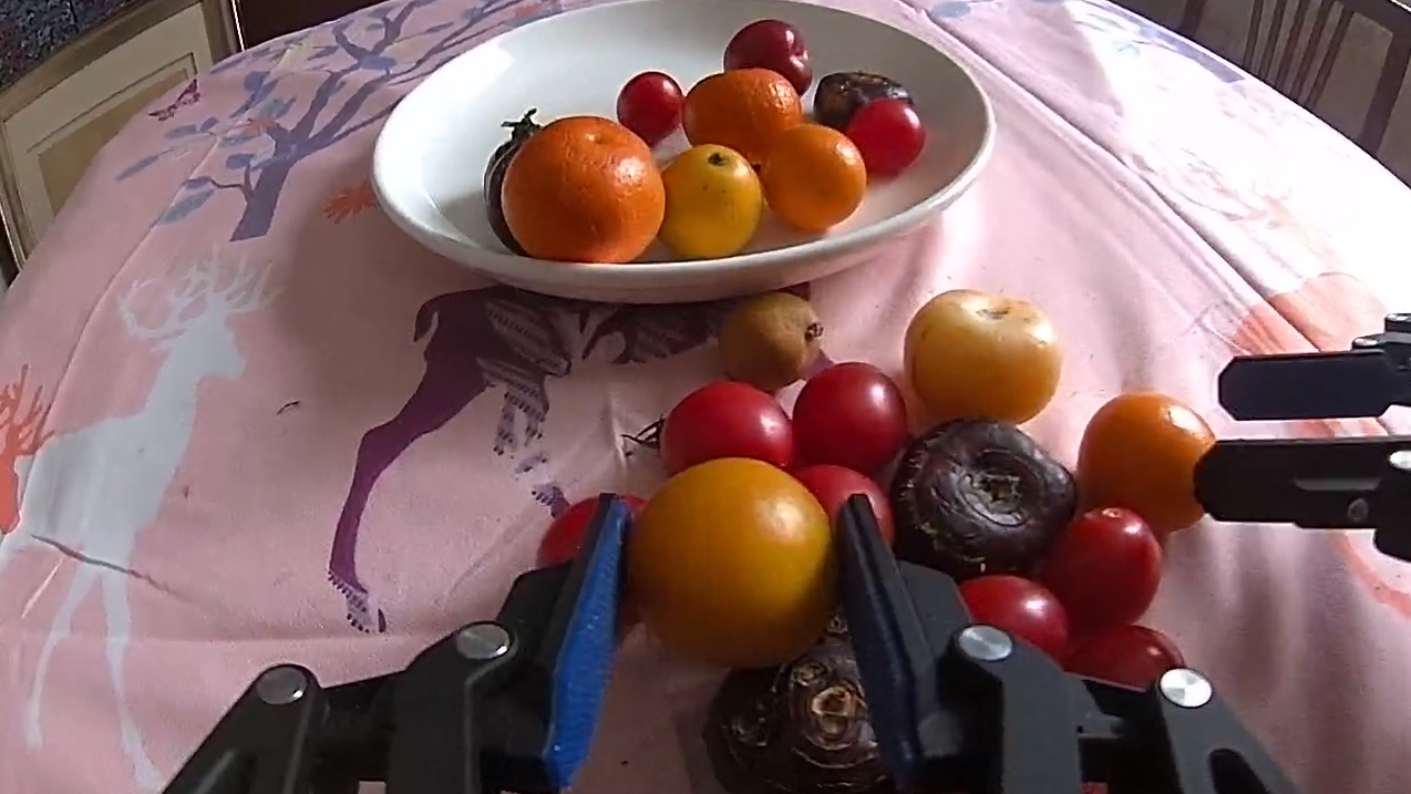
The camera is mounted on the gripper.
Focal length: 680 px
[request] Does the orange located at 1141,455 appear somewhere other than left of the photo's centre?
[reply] Yes.
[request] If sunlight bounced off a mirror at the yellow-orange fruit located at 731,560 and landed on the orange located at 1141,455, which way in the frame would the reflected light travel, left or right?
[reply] Right.
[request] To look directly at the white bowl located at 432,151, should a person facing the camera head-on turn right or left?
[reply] Right.
